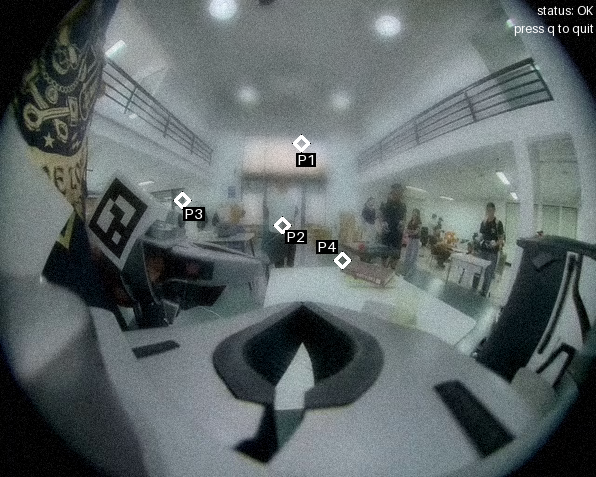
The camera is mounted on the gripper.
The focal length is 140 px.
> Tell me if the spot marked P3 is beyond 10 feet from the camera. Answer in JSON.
{"answer": true}
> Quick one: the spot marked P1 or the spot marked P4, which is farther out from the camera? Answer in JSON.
{"answer": "spot marked P1"}
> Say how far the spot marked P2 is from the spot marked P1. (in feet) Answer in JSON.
{"answer_ft": 16.7}
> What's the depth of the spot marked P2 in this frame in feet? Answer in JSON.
{"answer_ft": 8.6}
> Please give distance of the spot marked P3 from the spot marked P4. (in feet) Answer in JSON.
{"answer_ft": 23.8}
